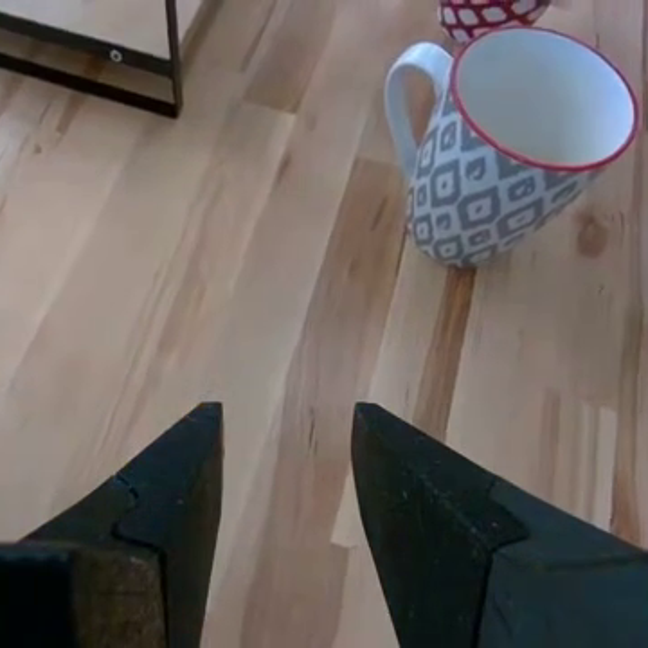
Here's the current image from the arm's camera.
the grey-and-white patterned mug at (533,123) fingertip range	26.3 centimeters
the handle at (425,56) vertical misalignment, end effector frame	8.3 centimeters up
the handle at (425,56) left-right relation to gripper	Right
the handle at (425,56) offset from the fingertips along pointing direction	20.8 centimeters
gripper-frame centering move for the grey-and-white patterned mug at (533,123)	13.7 centimeters to the right, 5.3 centimeters up
